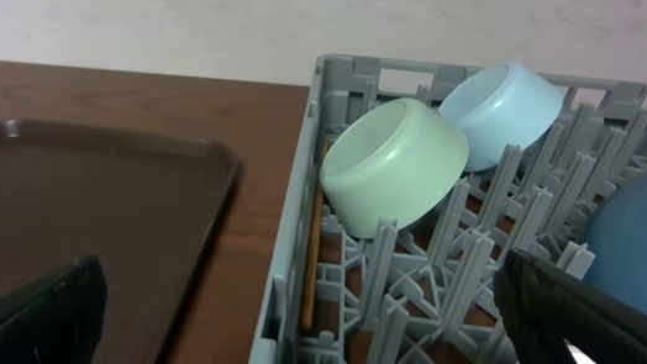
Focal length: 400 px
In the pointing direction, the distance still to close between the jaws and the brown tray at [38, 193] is 239 mm.
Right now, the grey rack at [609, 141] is 385 mm from the gripper tips.
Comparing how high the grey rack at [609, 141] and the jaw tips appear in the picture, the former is higher.
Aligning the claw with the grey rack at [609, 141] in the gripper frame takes 280 mm right and 77 mm down.
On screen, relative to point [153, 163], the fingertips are lower.
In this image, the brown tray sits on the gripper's left.
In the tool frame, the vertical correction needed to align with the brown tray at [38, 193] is 125 mm down.
